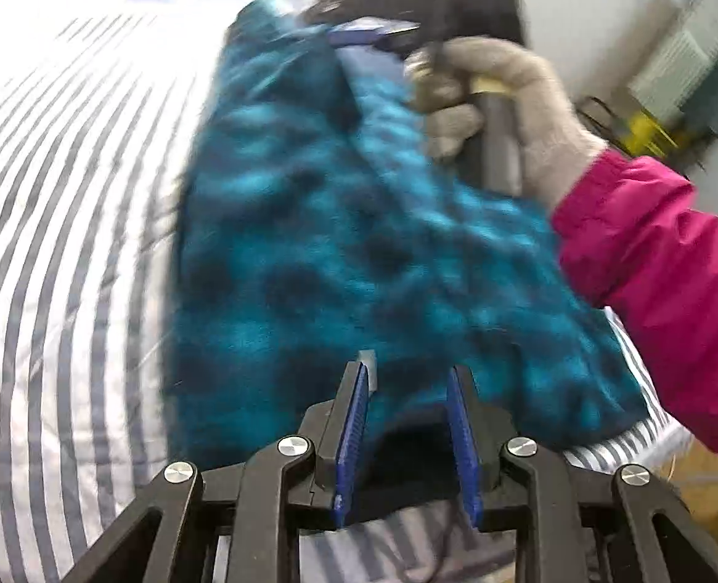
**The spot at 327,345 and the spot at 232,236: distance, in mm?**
About 80 millimetres.

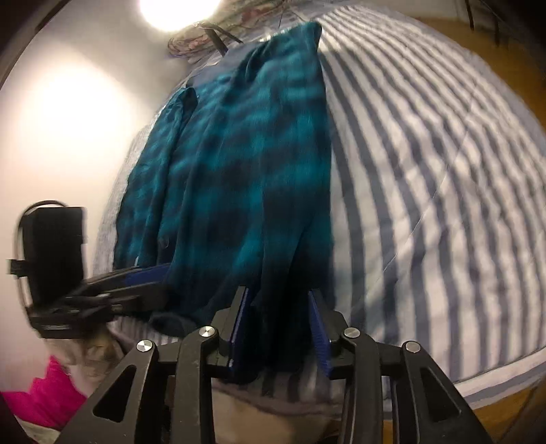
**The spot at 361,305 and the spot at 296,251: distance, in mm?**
About 53 millimetres.

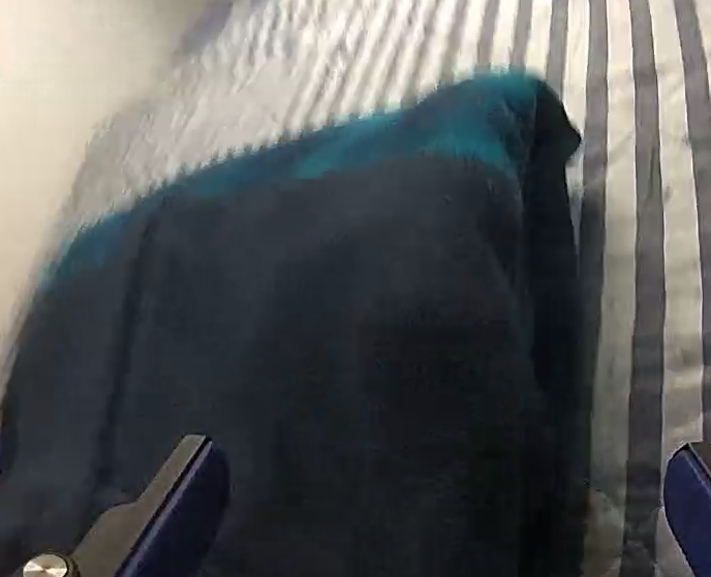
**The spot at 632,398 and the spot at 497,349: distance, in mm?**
About 64 millimetres.

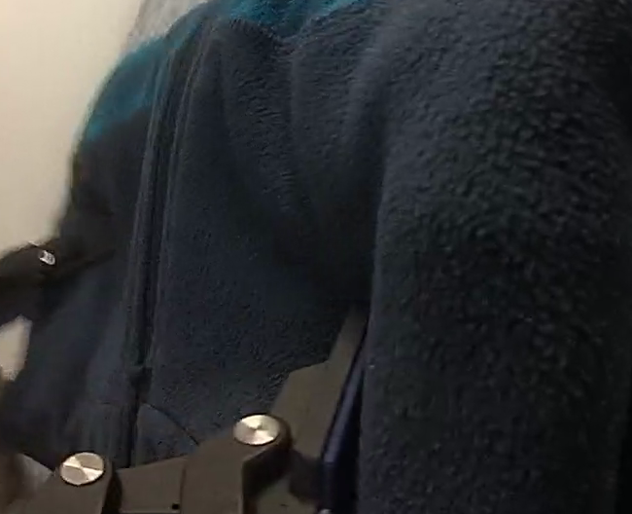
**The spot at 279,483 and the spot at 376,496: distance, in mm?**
About 15 millimetres.

